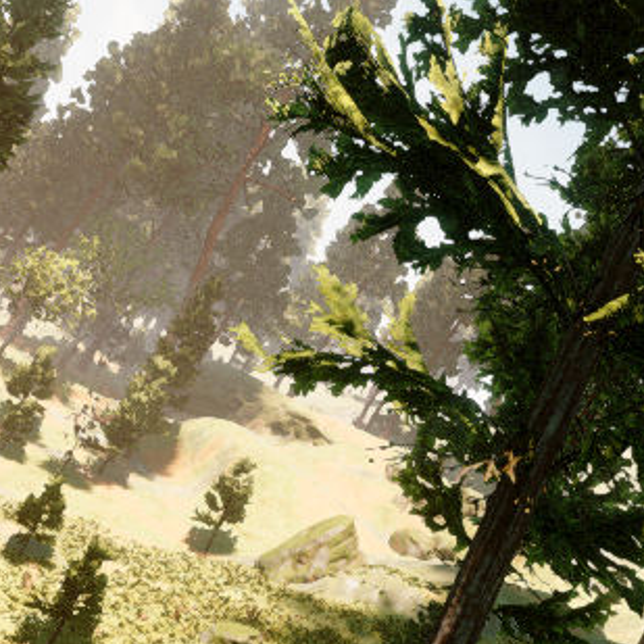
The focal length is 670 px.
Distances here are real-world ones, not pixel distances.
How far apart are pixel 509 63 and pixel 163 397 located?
45.5 meters

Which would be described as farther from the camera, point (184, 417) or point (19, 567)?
point (184, 417)

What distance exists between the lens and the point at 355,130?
22.1 ft

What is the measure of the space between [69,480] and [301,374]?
34.9 meters

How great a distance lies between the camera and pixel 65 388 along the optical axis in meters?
59.8

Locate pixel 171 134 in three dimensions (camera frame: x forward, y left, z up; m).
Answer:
(70.04, 15.14, 18.84)

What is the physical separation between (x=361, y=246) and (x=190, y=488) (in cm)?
3728

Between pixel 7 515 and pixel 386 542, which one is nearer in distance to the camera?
pixel 7 515

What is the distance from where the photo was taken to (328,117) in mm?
6857

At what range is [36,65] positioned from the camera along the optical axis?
33.9 meters

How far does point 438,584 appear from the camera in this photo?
36.4 meters

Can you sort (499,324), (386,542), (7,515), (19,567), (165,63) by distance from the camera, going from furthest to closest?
(165,63) → (386,542) → (7,515) → (19,567) → (499,324)

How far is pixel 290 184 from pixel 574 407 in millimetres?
70756

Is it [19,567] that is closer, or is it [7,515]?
[19,567]

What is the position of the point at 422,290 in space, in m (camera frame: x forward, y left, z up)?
(78.20, -11.87, 3.42)

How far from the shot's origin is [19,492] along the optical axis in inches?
1437

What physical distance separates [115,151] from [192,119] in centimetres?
1019

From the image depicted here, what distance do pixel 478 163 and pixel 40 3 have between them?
110ft

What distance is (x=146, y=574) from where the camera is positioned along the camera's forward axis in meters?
28.9

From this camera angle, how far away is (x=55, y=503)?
1045 inches

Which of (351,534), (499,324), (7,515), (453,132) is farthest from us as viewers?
(351,534)

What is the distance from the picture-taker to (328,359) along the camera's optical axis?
31.8 feet

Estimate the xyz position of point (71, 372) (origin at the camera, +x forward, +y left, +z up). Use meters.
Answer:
(72.34, 26.67, -5.62)
